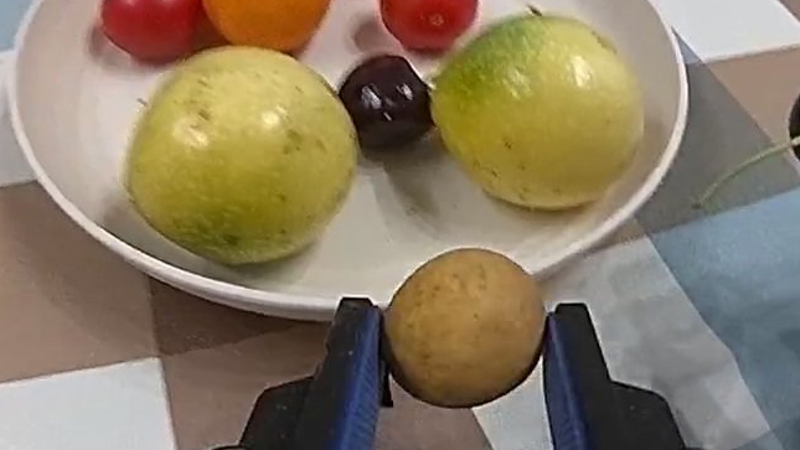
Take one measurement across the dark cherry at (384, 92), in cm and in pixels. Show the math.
True span ≈ 2.9 cm
Edge pixels: (370, 59), (407, 145)
Span in the image = √((407 - 370)² + (145 - 59)²) = 94 px
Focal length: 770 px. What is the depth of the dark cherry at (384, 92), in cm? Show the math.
Depth = focal length × true span / span in the image = 770 × 2.9 / 94 = 23.8 cm
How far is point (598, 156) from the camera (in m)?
0.20
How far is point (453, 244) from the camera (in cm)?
22.1
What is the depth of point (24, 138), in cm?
19.0
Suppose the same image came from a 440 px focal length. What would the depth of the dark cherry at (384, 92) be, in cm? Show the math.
Depth = focal length × true span / span in the image = 440 × 2.9 / 94 = 13.6 cm
